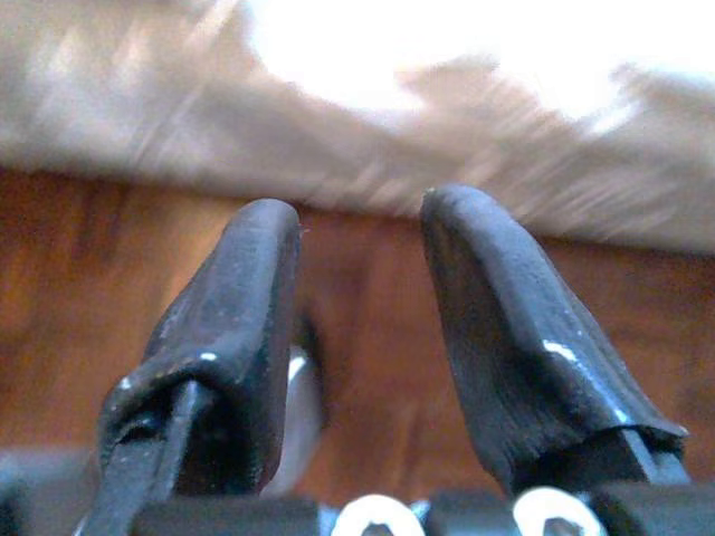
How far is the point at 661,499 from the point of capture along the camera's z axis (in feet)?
0.174

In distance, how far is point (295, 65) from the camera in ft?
0.974

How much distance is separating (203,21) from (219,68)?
0.036m

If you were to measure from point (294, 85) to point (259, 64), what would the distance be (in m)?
0.027

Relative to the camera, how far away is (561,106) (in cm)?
29.6

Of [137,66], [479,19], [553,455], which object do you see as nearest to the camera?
[553,455]

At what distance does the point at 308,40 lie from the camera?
0.279 meters

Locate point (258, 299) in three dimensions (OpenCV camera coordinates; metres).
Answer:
(-0.014, 0.005, 0.062)

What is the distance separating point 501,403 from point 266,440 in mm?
34

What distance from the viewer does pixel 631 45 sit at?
0.858 ft

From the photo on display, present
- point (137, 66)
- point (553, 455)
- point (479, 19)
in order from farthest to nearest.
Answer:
point (137, 66)
point (479, 19)
point (553, 455)

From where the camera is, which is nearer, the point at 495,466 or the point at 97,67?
the point at 495,466

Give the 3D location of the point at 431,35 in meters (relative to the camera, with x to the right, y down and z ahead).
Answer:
(0.044, -0.136, 0.265)

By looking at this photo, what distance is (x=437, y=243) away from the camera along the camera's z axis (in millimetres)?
90

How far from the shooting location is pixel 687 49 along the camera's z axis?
25.8 centimetres

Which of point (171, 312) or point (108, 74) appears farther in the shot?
point (108, 74)

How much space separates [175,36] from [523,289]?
30.1cm

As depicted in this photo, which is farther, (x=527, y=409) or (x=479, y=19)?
(x=479, y=19)

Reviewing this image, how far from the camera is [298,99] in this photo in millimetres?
328

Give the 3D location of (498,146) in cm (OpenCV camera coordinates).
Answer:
(10.6, -8.9, 33.8)

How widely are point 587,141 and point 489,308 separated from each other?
0.308m

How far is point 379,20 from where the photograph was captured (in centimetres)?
26.4

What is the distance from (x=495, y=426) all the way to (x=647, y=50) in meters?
0.286
